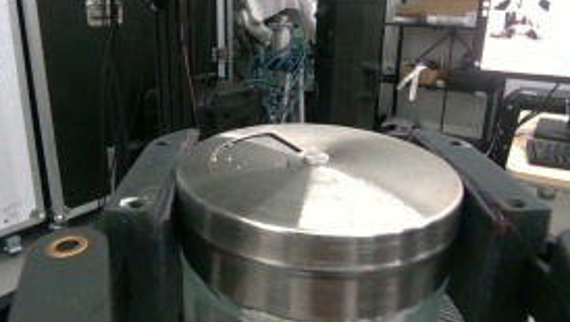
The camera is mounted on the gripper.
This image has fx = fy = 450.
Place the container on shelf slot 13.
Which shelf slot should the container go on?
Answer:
Slot 13
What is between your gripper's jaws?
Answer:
A round container with a lid
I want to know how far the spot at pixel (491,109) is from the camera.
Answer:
It's roughly 2578 millimeters from the lens.
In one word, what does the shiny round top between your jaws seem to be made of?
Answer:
Metal
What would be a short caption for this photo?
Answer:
Gripper around a metal-lidded container
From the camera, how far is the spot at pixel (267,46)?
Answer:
I'd say 2341 millimeters.
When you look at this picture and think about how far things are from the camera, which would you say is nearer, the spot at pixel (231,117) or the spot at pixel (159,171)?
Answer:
The spot at pixel (159,171) is in front.
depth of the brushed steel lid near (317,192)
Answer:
76 millimeters from the camera.
